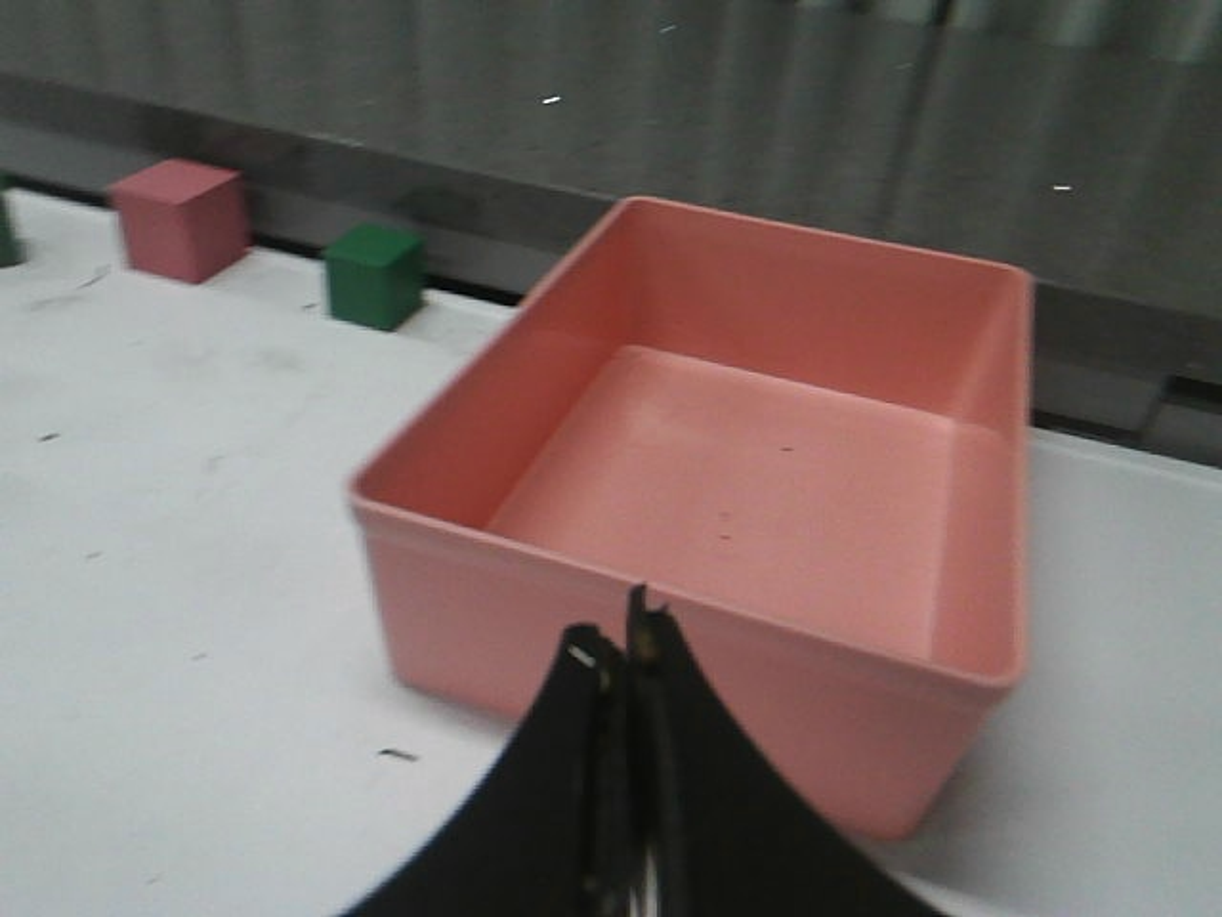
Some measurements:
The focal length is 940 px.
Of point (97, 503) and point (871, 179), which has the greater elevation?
Point (871, 179).
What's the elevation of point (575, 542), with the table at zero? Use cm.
Roughly 0.0 cm.
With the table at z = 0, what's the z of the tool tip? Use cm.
Roughly 22.7 cm.
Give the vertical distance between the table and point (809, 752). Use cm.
Roughly 4.2 cm.
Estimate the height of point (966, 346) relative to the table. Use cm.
Roughly 5.2 cm.
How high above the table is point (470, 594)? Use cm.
Roughly 7.1 cm.
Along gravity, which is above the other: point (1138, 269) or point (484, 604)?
Point (1138, 269).
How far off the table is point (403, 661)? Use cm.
Roughly 1.7 cm.
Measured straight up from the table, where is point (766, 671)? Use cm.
Roughly 7.8 cm.
